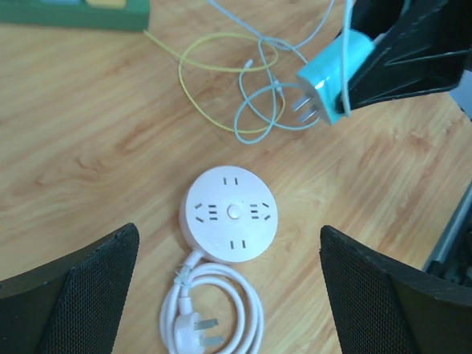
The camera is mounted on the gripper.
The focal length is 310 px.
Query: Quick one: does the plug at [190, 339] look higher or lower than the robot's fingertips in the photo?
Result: lower
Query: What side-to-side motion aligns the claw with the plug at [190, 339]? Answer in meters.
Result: left 0.033 m
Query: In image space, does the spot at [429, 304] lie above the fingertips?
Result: no
